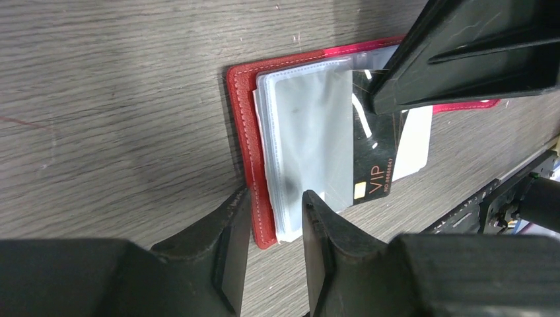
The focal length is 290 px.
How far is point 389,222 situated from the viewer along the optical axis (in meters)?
0.24

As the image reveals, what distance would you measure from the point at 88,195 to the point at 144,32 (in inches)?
2.67

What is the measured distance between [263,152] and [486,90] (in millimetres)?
115

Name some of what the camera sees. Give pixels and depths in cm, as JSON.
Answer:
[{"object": "red card holder", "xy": [240, 132], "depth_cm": 13.8}, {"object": "black card", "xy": [377, 168], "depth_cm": 18.0}]

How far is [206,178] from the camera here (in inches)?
5.50

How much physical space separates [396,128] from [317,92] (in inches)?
2.44

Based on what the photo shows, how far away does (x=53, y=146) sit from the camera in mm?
103

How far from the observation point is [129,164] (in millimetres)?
119

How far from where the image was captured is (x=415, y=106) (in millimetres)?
152

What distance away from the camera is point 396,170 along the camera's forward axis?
196mm

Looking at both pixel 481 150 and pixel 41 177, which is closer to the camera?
pixel 41 177

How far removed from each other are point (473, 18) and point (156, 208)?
16.6 centimetres

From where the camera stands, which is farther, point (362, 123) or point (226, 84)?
point (362, 123)

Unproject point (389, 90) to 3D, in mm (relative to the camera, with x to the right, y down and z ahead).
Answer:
(58, -37, 150)

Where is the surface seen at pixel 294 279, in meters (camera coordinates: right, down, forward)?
(0.010, 0.083, 0.199)

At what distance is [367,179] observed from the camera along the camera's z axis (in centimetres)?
17.9

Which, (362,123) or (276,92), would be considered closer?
(276,92)

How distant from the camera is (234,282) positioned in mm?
97
